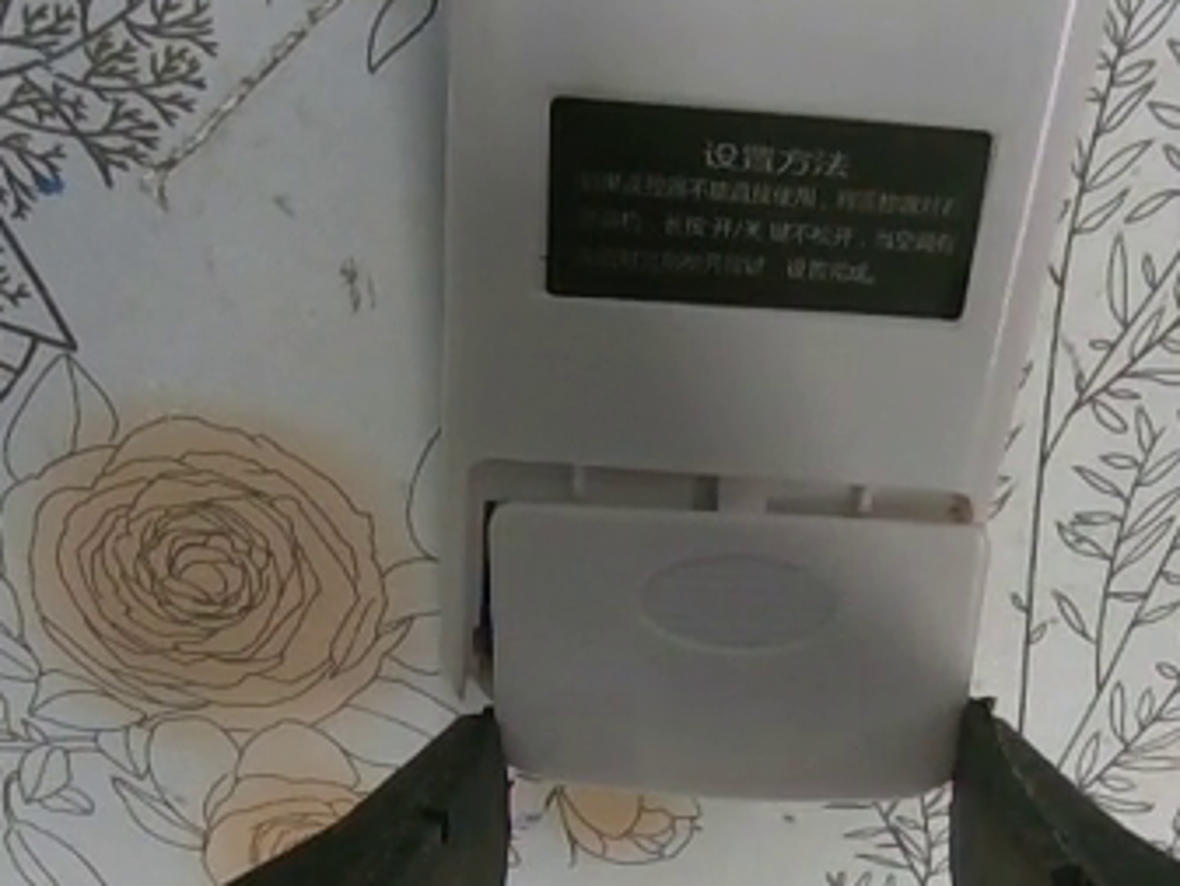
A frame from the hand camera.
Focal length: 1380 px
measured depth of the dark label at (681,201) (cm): 11.7
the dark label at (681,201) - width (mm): 16
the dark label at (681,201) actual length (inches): 1.4
